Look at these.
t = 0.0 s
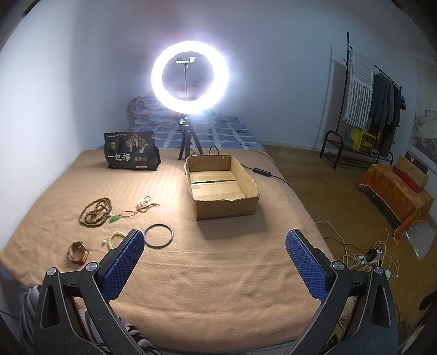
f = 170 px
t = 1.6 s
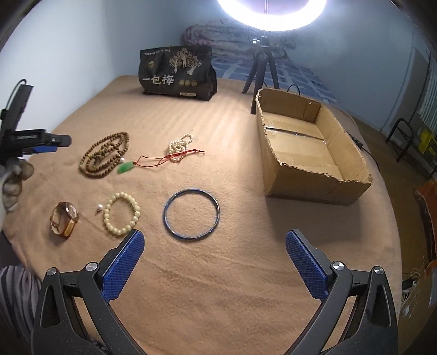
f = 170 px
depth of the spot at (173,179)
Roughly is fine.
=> About 24 centimetres.
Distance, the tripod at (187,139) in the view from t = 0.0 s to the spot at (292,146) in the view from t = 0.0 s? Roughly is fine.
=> About 182 centimetres.
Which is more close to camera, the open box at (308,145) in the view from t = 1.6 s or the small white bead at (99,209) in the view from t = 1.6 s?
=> The small white bead.
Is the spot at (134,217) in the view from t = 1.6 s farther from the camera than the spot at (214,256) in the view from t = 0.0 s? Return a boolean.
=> False
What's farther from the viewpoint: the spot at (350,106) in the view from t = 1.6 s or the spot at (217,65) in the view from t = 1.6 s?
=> The spot at (350,106) in the view from t = 1.6 s.
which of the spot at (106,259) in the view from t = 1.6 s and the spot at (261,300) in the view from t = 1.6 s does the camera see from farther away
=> The spot at (261,300) in the view from t = 1.6 s.
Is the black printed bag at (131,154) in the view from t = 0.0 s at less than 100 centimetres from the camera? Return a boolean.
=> True
